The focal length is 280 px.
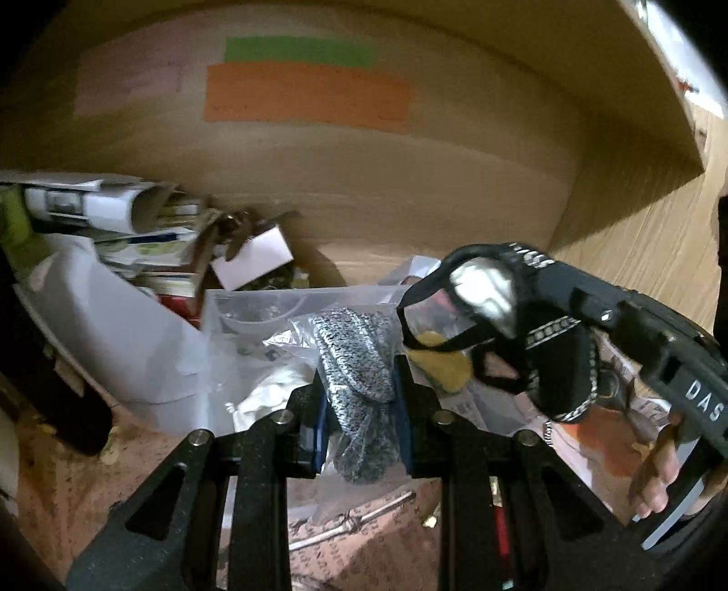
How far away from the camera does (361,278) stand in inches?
14.69

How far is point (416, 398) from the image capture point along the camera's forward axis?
92 mm

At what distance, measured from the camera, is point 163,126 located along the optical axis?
0.186 metres

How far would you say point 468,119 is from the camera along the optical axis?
0.259 m

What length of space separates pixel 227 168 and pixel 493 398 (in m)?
0.359

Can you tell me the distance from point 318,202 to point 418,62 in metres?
0.191

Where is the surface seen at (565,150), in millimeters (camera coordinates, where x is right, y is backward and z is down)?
(306, -299, -222)

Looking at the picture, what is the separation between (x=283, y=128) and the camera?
231mm

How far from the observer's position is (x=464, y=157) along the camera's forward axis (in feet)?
0.954

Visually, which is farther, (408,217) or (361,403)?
(408,217)

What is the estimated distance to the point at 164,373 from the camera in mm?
186

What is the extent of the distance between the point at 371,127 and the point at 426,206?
0.120 metres

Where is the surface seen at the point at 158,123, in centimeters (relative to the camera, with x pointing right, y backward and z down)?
(-20.5, -18.2, -17.2)

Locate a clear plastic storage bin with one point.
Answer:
(236,313)

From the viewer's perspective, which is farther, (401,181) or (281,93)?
(401,181)

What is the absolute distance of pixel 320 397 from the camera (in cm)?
9.5

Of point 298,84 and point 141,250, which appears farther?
point 298,84

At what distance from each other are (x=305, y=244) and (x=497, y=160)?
0.266 metres

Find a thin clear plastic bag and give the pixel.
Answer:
(357, 363)
